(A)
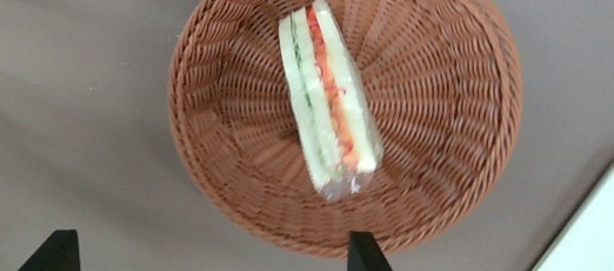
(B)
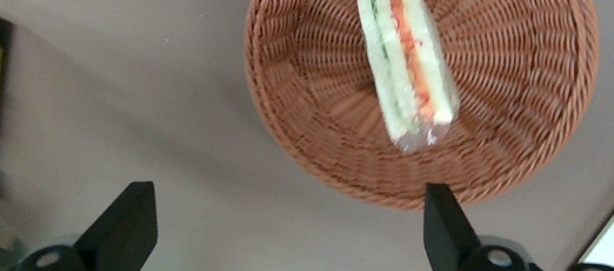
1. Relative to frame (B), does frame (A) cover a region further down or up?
up
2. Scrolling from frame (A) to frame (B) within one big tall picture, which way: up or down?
down
